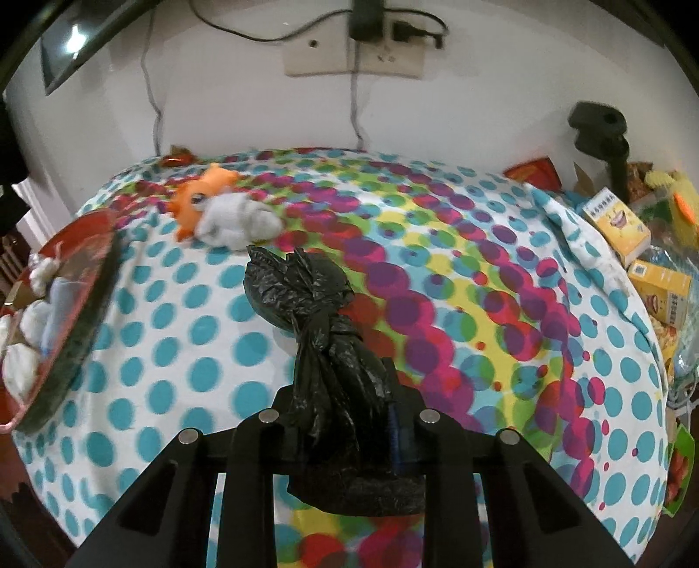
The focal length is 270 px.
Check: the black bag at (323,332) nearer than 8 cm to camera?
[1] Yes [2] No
[2]
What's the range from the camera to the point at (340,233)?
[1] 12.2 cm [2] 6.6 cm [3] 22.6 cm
[3]
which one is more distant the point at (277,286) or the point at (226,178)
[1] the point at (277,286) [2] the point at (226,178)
[2]
